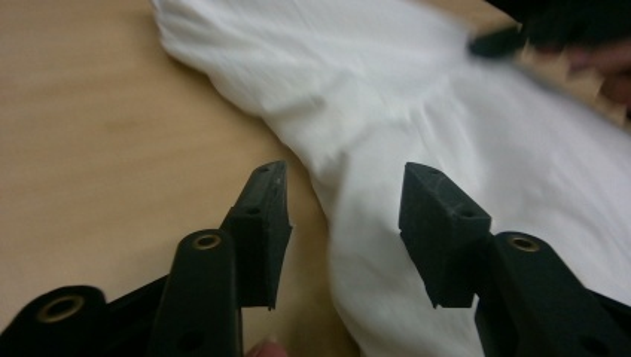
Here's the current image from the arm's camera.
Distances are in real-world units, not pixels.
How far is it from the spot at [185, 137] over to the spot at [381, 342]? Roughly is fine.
around 15 centimeters

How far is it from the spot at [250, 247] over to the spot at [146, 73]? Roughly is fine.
around 19 centimeters

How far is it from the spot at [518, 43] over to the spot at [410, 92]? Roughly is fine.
around 12 centimeters

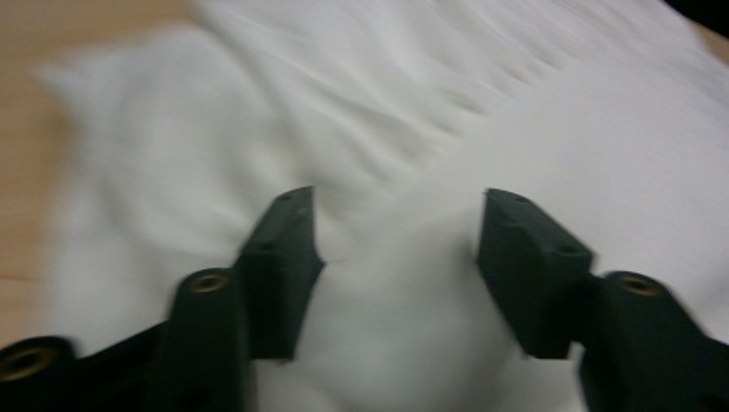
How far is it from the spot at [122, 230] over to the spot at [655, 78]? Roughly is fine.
around 36 centimeters

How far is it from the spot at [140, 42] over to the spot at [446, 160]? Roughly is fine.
around 18 centimeters

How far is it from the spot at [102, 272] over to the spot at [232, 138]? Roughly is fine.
around 8 centimeters

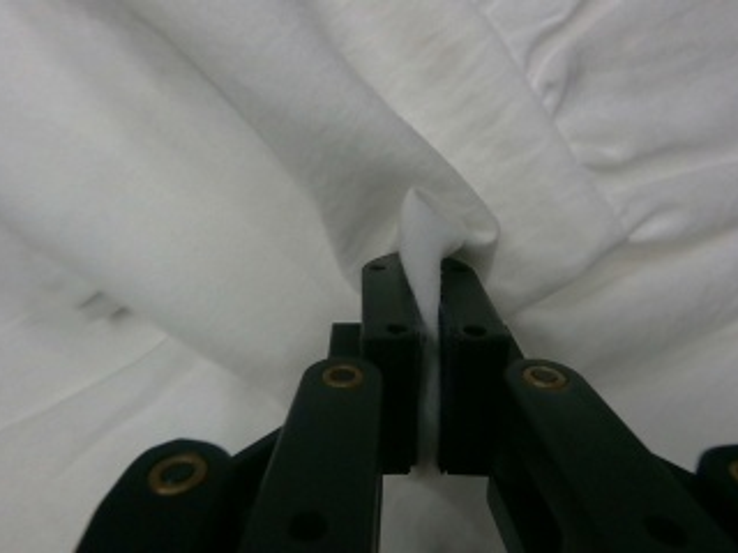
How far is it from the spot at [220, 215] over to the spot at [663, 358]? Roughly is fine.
around 12 centimeters

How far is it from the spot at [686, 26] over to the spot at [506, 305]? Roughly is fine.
around 12 centimeters

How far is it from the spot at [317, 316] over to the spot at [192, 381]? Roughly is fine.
around 4 centimeters

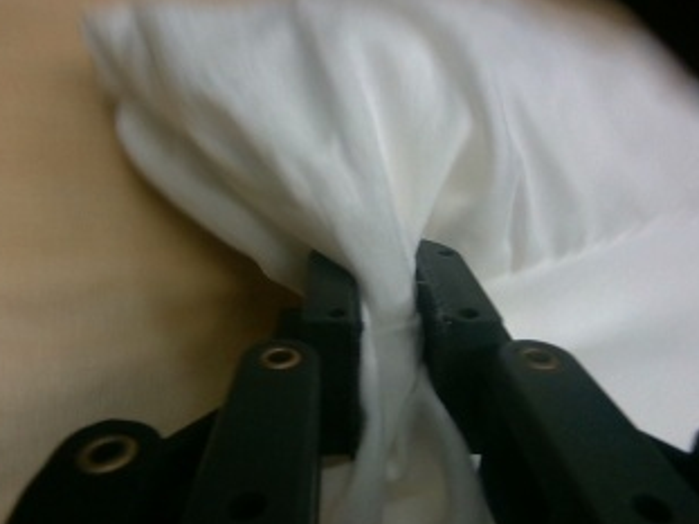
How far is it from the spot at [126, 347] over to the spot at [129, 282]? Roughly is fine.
around 2 centimeters

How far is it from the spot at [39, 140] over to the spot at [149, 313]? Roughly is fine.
around 6 centimeters

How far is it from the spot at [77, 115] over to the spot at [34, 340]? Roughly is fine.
around 8 centimeters

